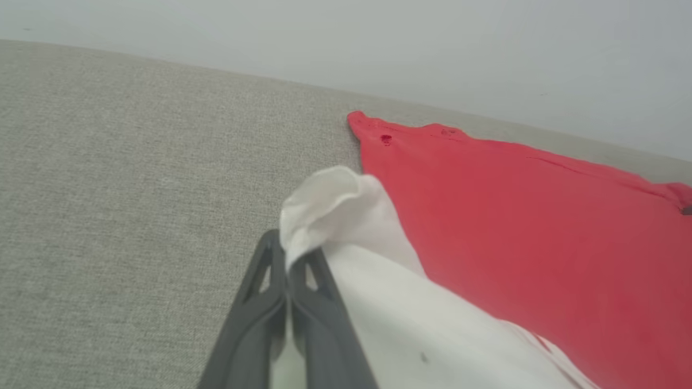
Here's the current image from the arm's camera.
Input: Please give distance of the plain pale wall seen at (310, 17) from point (168, 194). Answer in millimeters.
Output: The estimated distance from point (168, 194) to the plain pale wall seen at (310, 17) is 395 mm.
Input: Checking: how far is point (566, 97) from my camera right now? Answer in millimeters.
Output: The z-distance from the camera to point (566, 97) is 641 mm.
Input: I'd like the distance from the camera to the plain pale wall seen at (310, 17). Answer in millimeters.
Output: Measured from the camera, the plain pale wall seen at (310, 17) is 529 mm away.
Input: is point (583, 78) behind point (164, 15) depth-wise
Output: Yes.
Input: Next: point (481, 269) or point (483, 16), which is closer to the camera?
Output: In this photo, of point (481, 269) and point (483, 16), the one closer to the camera is point (481, 269).
Input: Which sits in front relative to the camera, point (168, 194) or point (662, 55)?
Output: Between point (168, 194) and point (662, 55), the one closer to the camera is point (168, 194).
